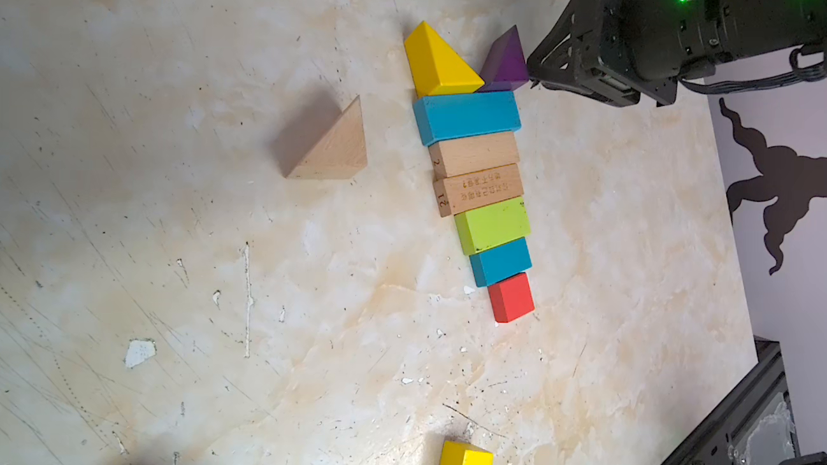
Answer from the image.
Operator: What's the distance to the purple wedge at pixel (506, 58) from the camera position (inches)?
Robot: 12.8in
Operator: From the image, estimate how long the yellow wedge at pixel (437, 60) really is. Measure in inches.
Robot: 2.0in
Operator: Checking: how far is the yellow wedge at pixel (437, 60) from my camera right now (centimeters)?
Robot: 28.7cm
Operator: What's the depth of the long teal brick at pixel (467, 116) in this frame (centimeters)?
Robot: 31.5cm
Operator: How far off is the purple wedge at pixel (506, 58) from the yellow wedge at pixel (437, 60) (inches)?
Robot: 2.6in
